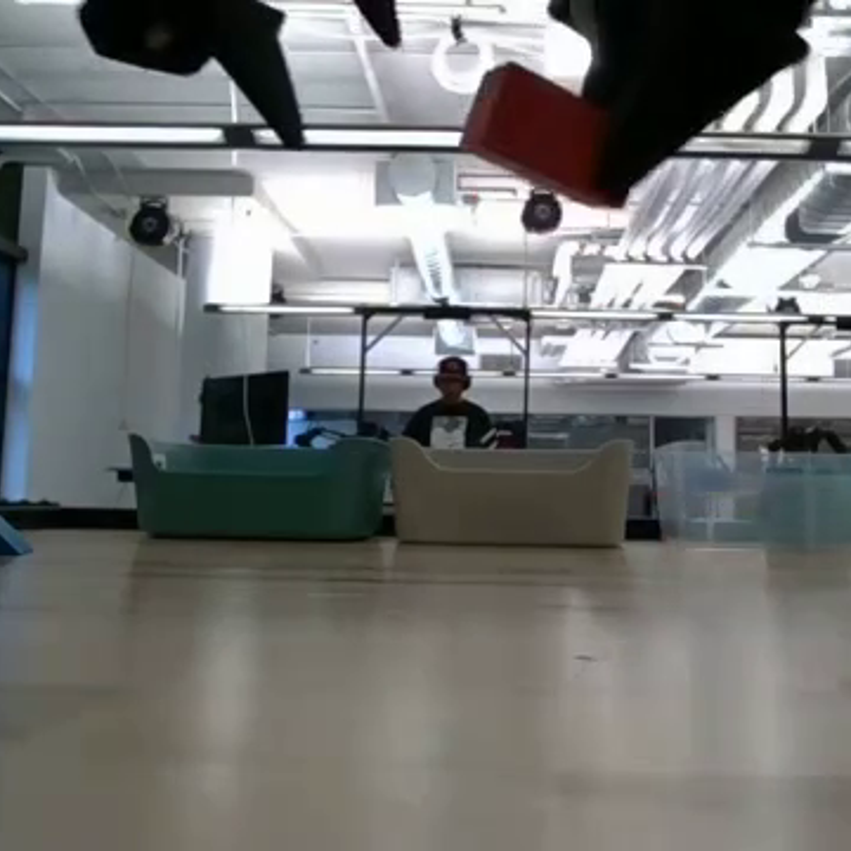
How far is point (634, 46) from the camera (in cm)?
30.5
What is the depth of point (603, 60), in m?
0.305
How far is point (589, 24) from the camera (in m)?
0.312
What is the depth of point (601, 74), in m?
0.304
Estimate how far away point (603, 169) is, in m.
0.282
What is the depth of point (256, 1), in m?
0.343
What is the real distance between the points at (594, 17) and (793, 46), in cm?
8.5
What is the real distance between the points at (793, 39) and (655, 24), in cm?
4.6
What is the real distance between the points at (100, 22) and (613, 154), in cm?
23.2
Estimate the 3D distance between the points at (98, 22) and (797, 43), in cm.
28.7
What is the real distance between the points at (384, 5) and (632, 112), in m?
0.113
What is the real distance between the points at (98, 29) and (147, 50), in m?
0.028
